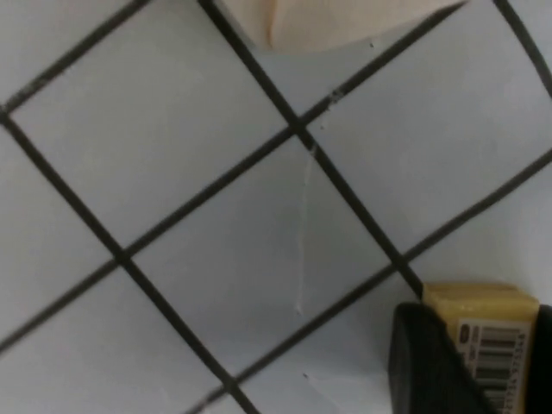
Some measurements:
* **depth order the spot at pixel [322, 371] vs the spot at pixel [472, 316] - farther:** The spot at pixel [322, 371]
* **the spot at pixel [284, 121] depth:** 120 millimetres
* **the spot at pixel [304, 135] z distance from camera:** 121 millimetres
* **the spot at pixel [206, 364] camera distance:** 129 millimetres
